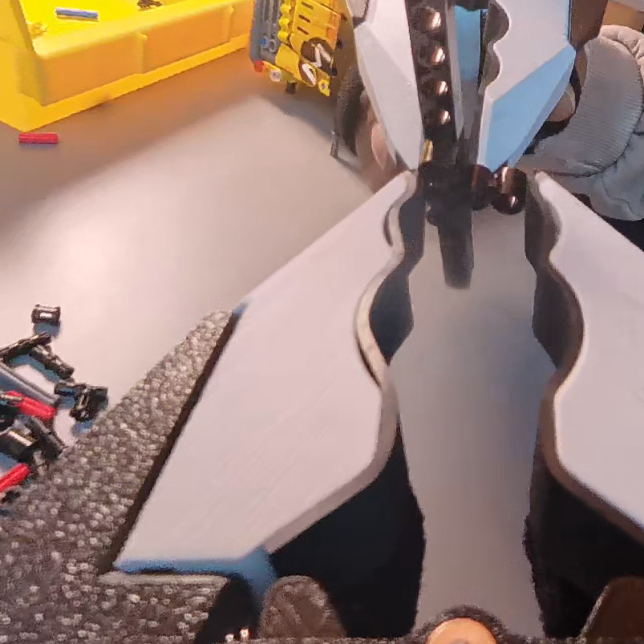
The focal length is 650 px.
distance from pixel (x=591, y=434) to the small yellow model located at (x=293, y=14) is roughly 38.1cm
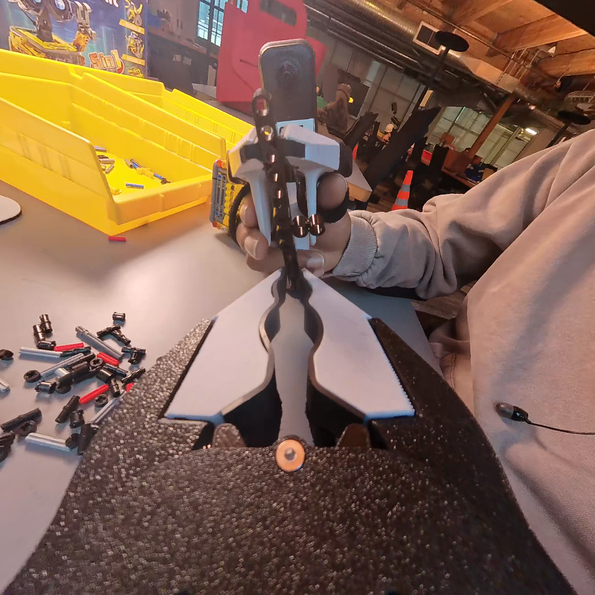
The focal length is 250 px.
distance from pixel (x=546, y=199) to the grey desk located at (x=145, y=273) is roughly 43.7cm
